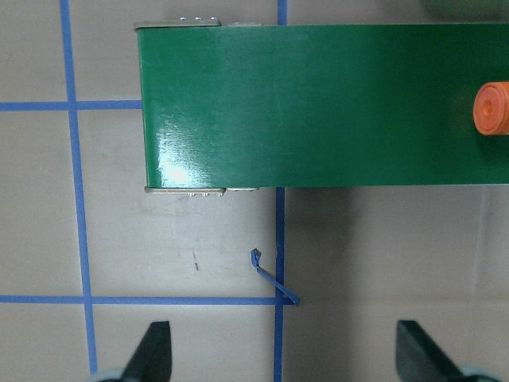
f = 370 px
<question>How much left-right adjustment before the fingers are lined up with the orange cylinder at [491, 99]? Use a full sentence.</question>
<answer>Laterally, the orange cylinder at [491, 99] lies away from the gripper tips by 196 millimetres to the right.</answer>
<question>Distance from the jaw tips to the orange cylinder at [491, 99] along the approach axis? Use a full sentence.</question>
<answer>In the pointing direction, the distance still to close between the jaws and the orange cylinder at [491, 99] is 177 millimetres.</answer>
<question>To line the tool tip up with the orange cylinder at [491, 99], do you move up or down in the image? Use a full sentence.</question>
<answer>To point straight at the orange cylinder at [491, 99], the robot's hand shifts in its camera picture up.</answer>
